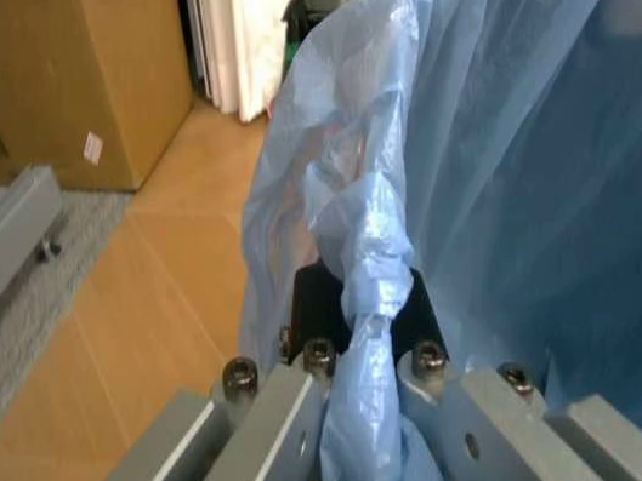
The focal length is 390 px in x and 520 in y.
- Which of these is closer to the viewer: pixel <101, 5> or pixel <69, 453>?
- pixel <69, 453>
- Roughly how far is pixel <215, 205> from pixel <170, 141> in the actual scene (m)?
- approx. 0.241 m
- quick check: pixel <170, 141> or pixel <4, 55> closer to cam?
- pixel <4, 55>
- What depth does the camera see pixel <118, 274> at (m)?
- approx. 0.643 m
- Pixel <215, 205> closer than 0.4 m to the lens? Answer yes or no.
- no
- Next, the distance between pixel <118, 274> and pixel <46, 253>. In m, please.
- approx. 0.143 m
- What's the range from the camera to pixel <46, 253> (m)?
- approx. 0.667 m
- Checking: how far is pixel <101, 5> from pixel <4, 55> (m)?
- approx. 0.182 m
